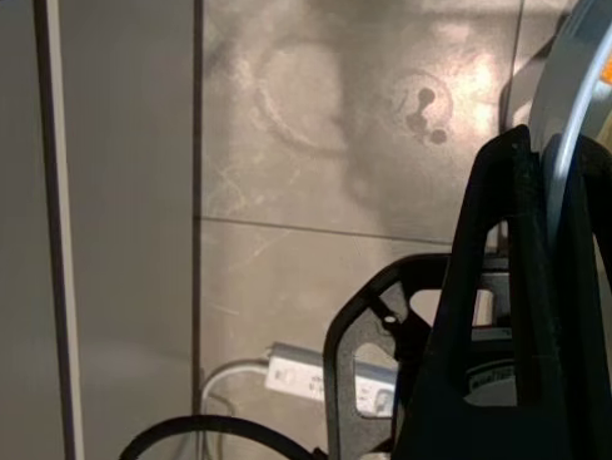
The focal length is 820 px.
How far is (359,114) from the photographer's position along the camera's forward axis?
100.6 centimetres

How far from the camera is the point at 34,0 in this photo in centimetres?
54.5

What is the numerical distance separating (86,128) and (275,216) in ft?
1.48

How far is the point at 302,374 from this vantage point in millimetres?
1145

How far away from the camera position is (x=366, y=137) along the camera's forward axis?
1017mm

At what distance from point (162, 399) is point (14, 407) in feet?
1.21

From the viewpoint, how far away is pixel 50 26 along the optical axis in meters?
0.57

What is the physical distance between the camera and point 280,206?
1.08 metres

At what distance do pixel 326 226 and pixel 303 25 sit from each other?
0.26 m

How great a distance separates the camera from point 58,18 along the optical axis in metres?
0.58

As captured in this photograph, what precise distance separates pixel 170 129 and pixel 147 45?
0.383 ft

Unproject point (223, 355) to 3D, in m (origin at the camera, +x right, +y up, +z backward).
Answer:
(-0.107, -0.174, -1.189)

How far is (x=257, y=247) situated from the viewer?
3.638 ft

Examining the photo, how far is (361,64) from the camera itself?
0.98m

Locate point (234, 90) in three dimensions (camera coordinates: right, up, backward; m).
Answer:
(-0.081, 0.168, -1.019)

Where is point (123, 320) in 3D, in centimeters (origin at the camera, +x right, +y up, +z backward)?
(-15.9, -8.1, -79.3)

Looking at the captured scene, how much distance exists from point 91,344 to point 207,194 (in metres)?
0.39
